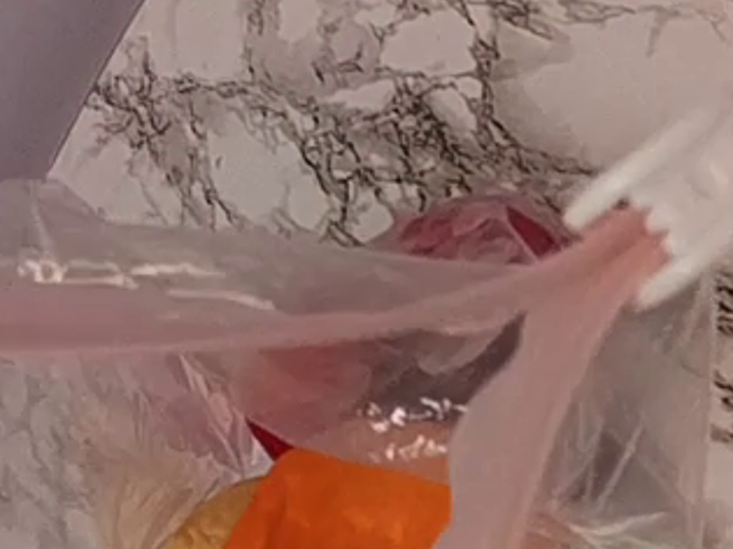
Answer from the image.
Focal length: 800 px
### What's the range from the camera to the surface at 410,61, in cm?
40.5 centimeters

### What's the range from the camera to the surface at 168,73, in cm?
51.9 centimeters

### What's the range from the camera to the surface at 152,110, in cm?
51.6 centimeters

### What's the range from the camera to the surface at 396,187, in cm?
38.9 centimeters

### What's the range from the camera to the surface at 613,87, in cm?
33.9 centimeters

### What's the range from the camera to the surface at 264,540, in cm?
17.7 centimeters

